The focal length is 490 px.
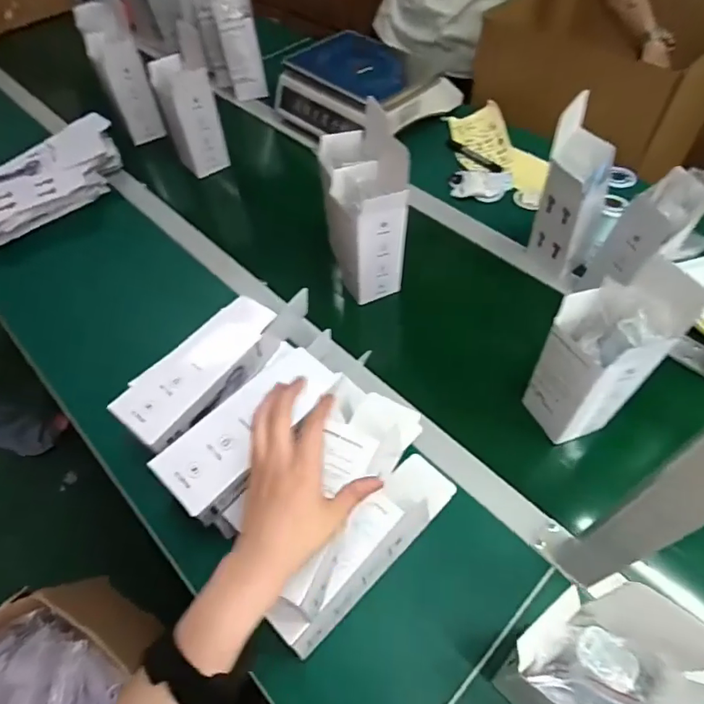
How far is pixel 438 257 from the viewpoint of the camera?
821mm

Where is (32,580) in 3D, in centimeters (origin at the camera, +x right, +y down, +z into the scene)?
(-92.0, 65.9, 141.4)

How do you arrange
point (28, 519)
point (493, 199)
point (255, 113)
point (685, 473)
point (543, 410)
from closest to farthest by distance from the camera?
point (685, 473), point (543, 410), point (493, 199), point (255, 113), point (28, 519)

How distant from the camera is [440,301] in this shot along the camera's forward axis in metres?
0.83

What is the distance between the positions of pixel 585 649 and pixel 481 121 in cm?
94.6

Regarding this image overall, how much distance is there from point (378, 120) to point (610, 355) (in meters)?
0.41

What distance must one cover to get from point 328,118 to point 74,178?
490 mm

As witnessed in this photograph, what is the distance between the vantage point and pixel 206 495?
46.4 centimetres

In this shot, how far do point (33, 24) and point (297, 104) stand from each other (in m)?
0.98

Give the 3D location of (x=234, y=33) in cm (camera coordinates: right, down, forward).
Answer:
(-24.4, -66.5, 102.6)

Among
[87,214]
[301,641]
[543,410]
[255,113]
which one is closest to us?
[301,641]

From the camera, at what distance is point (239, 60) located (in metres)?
1.06

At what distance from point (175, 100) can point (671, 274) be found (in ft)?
2.63

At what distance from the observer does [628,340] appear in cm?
49.5

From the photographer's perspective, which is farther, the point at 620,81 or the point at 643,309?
the point at 620,81

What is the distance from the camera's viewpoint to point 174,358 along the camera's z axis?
55.4cm

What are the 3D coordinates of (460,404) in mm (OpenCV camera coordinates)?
(180, 88, 816)

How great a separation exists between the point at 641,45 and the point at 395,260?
59.0 cm

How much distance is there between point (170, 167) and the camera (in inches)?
42.31

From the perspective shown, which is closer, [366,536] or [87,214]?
[366,536]

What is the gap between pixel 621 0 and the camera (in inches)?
33.14

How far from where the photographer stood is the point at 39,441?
142.7cm

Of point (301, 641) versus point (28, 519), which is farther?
point (28, 519)
